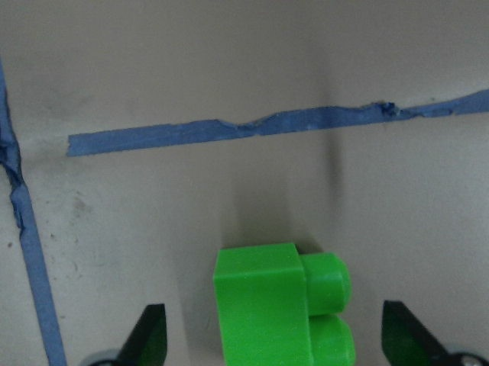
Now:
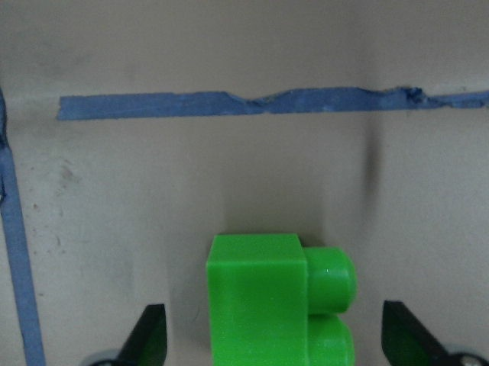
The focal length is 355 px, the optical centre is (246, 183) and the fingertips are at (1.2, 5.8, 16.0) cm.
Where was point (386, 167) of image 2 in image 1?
[370, 176]
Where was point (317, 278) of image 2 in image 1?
[314, 282]
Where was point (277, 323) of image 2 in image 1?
[281, 326]
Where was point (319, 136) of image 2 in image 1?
[306, 152]
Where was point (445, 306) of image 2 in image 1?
[436, 300]
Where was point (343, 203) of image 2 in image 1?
[333, 212]
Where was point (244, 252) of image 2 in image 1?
[246, 264]
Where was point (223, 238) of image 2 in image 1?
[226, 252]
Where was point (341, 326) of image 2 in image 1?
[341, 325]
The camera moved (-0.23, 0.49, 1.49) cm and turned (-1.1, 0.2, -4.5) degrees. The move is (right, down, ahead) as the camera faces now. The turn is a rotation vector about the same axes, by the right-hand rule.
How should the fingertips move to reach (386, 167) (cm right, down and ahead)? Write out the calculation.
Match in image 1: (370, 176)
Lens distortion: small
Corrected for the turn = (370, 176) rotated by (1.1, -0.2, 4.5) degrees = (369, 179)
Disparity in x = 369 - 386 = -17 px
Pixels from centre = 369 - 246 = 123 px
Depth = (focal length * move right - pixels from centre * move ahead) / disparity = (355 * (-0.23) - 123 * 1.49) / (-17) = (-81.65 - 183.27) / (-17) = -264.92 / (-17) = 15.6 cm
Right of the camera = (x - centre x) * depth / focal length = (386 - 246) * 15.6 / 355 = 6.2 cm
Down from the camera = (y - centre y) * depth / focal length = (167 - 183) * 15.6 / 355 = -0.7 cm
Offset = (right, down, depth) - fingertips = (6.2, -0.7, 15.6) - (1.2, 5.8, 16.0) = (5.0, -6.5, -0.4) cm
Between the fingers? no
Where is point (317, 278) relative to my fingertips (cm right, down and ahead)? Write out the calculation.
Match in image 1: (314, 282)
Lens distortion: small
Corrected for the turn = (314, 282) rotated by (1.1, -0.2, 4.5) degrees = (305, 280)
Disparity in x = 305 - 317 = -12 px
Pixels from centre = 305 - 246 = 59 px
Depth = (focal length * move right - pixels from centre * move ahead) / disparity = (355 * (-0.23) - 59 * 1.49) / (-12) = (-81.65 - 87.91) / (-12) = -169.56 / (-12) = 14.1 cm
Right of the camera = (x - centre x) * depth / focal length = (317 - 246) * 14.1 / 355 = 2.8 cm
Down from the camera = (y - centre y) * depth / focal length = (278 - 183) * 14.1 / 355 = 3.8 cm
Offset = (right, down, depth) - fingertips = (2.8, 3.8, 14.1) - (1.2, 5.8, 16.0) = (1.6, -2.0, -1.9) cm
Between the fingers? no
